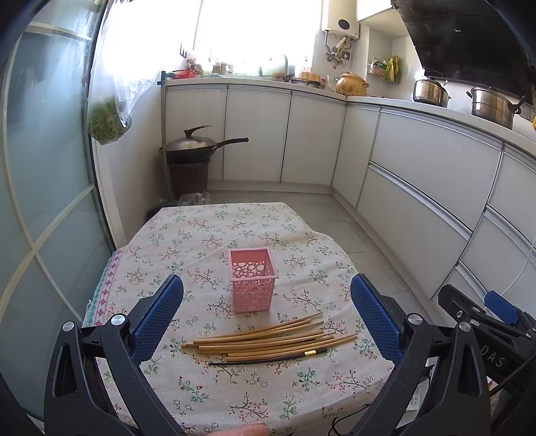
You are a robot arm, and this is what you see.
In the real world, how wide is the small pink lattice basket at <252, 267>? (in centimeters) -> About 7.5 centimeters across.
